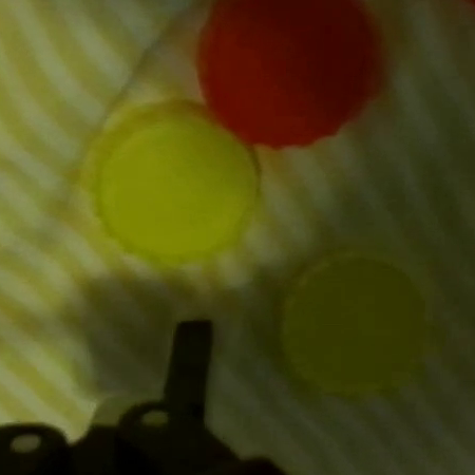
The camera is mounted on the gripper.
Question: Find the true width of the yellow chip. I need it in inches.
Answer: 1.2in

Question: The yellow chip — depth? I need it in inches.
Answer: 6.2in

